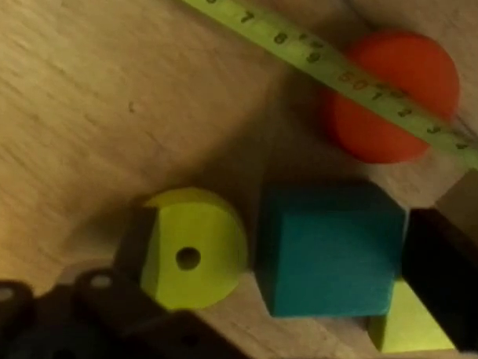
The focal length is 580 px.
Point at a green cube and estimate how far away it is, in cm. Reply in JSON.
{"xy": [333, 258], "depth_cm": 15.3}
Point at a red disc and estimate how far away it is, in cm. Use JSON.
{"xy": [417, 66], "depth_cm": 15.1}
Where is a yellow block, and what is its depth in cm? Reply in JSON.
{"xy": [410, 325], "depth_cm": 17.7}
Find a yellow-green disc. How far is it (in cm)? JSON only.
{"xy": [198, 254], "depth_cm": 16.2}
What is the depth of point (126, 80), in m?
0.154
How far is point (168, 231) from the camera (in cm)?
15.7
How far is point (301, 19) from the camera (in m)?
0.154
